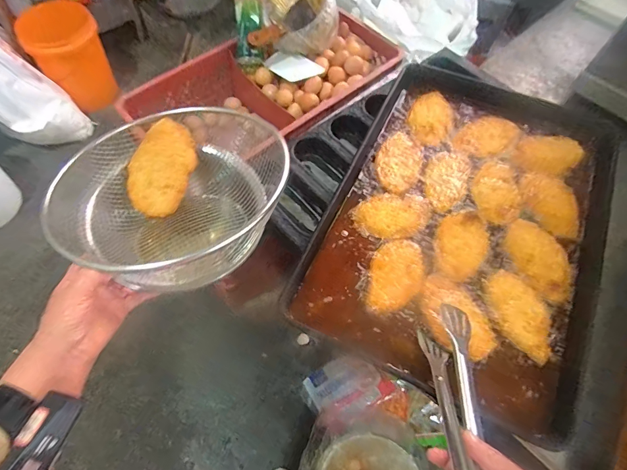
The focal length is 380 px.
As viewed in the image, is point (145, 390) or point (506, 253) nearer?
point (506, 253)

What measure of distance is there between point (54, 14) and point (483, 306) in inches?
79.04

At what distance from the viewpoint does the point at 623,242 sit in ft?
2.428

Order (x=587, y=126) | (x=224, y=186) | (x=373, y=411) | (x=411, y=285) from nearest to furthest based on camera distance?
(x=224, y=186)
(x=411, y=285)
(x=587, y=126)
(x=373, y=411)

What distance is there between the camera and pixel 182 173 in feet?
1.550

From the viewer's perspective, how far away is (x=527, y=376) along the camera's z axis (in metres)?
0.531

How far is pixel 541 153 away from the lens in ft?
2.441

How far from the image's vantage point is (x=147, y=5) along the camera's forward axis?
81.41 inches

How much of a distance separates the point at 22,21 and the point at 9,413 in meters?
1.979

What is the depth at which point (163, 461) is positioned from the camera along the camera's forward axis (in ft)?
3.610

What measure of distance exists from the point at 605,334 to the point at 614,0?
3.280ft

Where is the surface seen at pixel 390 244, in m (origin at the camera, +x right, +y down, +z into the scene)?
(0.121, 0.018, 0.627)

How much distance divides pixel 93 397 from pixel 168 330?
32.5 cm

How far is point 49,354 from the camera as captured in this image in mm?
333

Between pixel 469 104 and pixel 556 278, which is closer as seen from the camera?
pixel 556 278

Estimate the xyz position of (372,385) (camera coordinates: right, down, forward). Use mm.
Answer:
(182, 482, 1185)

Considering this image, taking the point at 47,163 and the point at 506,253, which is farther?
the point at 47,163

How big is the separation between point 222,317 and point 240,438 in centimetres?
41.1

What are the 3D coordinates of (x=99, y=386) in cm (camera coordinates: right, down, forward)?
(-74.1, 52.5, 120.8)

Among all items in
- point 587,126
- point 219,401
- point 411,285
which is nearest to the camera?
point 411,285

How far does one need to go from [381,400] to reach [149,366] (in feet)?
2.593

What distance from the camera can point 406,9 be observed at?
4.192 ft

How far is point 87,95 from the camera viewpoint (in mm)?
1835
